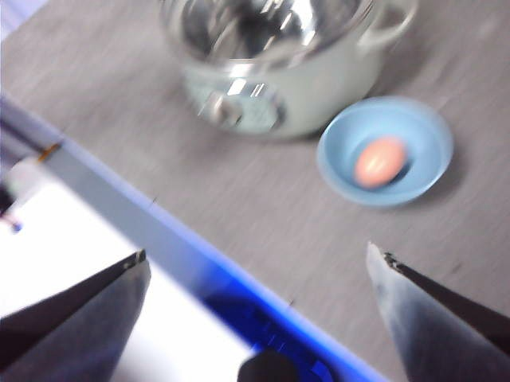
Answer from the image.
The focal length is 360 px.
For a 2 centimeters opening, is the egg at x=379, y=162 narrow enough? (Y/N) N
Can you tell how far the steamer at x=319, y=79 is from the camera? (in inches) 13.8 inches
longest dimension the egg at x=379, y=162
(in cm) 6.0 centimeters
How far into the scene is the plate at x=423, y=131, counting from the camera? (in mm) 369 millimeters
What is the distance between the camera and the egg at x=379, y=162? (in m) 0.364 meters
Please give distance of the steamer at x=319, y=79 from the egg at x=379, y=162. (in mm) 102 millimeters
